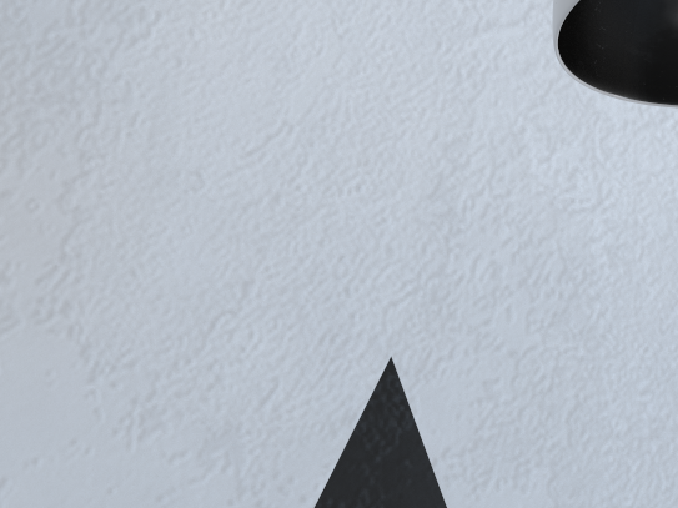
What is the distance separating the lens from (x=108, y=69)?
1.98 feet

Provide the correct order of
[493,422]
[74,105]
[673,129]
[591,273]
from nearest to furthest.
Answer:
[74,105] < [493,422] < [591,273] < [673,129]

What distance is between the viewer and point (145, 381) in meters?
0.58

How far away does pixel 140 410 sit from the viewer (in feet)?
1.87

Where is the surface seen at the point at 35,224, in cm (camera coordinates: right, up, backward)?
(-16, 2, -57)

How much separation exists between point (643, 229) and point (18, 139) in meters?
0.38

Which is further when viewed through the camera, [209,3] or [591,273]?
[591,273]

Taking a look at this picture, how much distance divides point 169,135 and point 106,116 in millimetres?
34

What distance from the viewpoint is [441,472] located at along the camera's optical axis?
2.03 feet

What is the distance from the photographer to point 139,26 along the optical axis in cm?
62

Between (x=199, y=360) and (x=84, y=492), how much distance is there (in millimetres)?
91

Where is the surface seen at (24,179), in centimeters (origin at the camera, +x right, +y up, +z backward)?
(-16, 4, -58)

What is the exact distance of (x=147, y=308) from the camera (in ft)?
1.91

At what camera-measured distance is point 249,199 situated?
616 mm

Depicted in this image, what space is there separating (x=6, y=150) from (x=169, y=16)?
12cm

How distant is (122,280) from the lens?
0.58 meters

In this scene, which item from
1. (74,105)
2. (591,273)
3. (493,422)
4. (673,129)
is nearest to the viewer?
(74,105)

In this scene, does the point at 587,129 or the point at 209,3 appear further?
the point at 587,129

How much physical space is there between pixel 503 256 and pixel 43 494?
11.7 inches

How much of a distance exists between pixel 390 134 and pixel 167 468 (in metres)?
0.23

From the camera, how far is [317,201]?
63 centimetres

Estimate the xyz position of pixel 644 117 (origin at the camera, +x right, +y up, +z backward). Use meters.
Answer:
(0.20, 0.09, -0.72)
